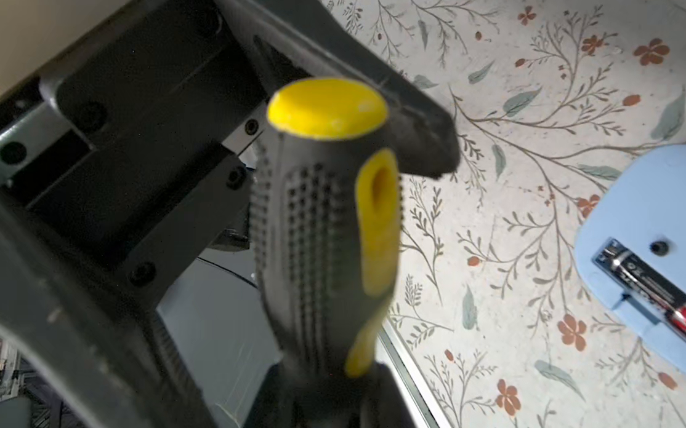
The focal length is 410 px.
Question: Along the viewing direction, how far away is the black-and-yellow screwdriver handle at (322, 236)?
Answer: 0.063 m

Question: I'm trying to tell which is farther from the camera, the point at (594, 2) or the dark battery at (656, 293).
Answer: the point at (594, 2)

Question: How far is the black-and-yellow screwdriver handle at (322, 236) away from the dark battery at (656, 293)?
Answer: 0.218 m

